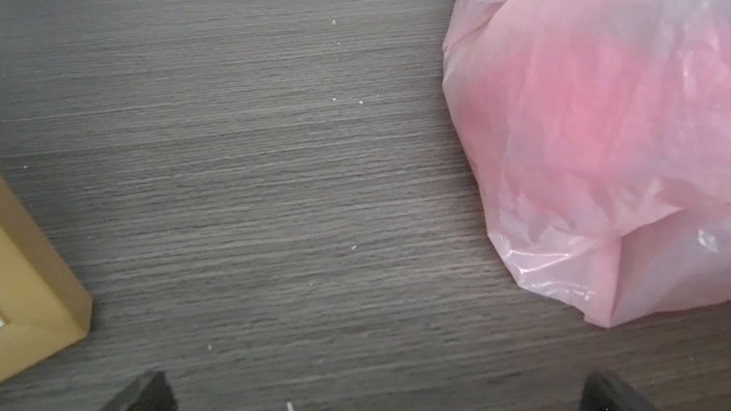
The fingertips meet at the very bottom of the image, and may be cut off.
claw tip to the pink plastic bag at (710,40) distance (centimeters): 11.7
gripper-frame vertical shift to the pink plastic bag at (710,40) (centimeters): up by 6.4
